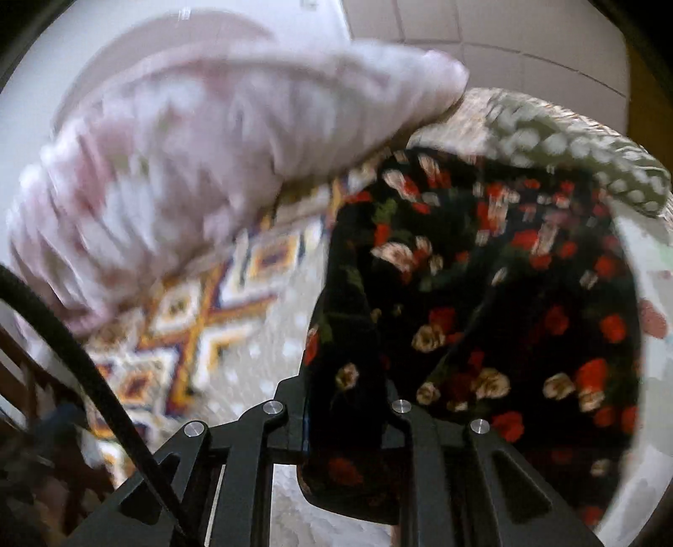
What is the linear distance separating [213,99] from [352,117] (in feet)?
0.65

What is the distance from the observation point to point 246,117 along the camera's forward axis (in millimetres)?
246

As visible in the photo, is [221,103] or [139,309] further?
[139,309]

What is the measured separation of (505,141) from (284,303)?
40.8cm

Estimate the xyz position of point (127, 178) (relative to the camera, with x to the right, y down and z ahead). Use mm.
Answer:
(-258, -140, 226)

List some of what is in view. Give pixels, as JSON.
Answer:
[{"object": "grey spotted pillow", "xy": [588, 147]}]

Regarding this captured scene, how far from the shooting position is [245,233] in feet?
1.18

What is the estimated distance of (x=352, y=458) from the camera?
8.0 centimetres

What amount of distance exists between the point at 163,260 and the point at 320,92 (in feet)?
1.03

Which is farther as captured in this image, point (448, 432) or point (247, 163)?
point (247, 163)

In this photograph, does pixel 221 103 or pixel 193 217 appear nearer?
pixel 221 103

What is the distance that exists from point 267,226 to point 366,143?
0.710 feet

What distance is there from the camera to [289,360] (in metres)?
0.21

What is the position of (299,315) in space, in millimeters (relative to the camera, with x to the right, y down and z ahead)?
(-30, 24, 239)

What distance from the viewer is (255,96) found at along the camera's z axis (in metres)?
0.24

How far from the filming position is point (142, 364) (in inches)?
10.10

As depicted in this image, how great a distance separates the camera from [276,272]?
28.9 centimetres

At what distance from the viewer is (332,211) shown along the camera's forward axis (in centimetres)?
34.5
